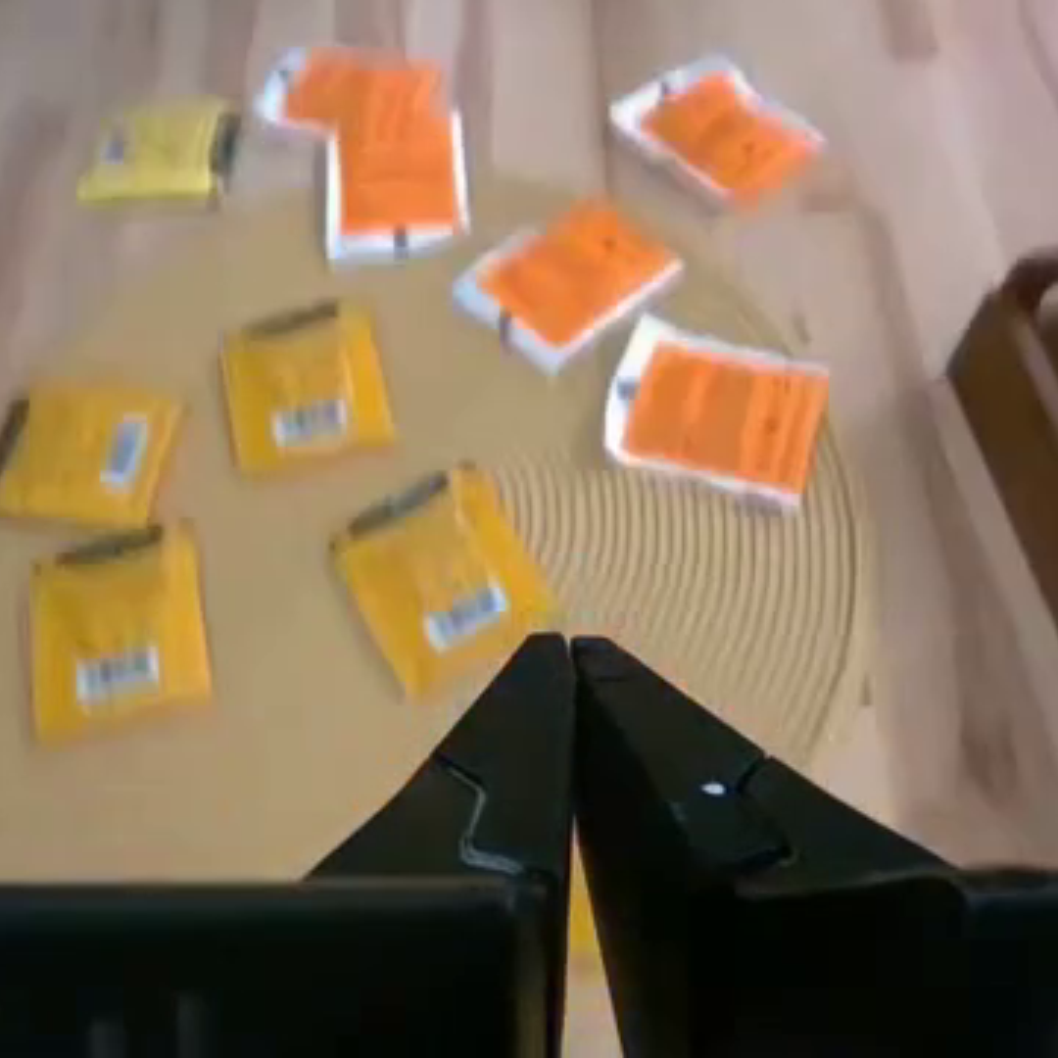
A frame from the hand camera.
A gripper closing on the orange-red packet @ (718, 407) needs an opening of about 8.1 centimetres.
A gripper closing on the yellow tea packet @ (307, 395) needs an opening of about 6.5 centimetres.
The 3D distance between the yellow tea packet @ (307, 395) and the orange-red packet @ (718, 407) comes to 16.8 centimetres.
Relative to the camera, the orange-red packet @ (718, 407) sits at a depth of 37.4 centimetres.
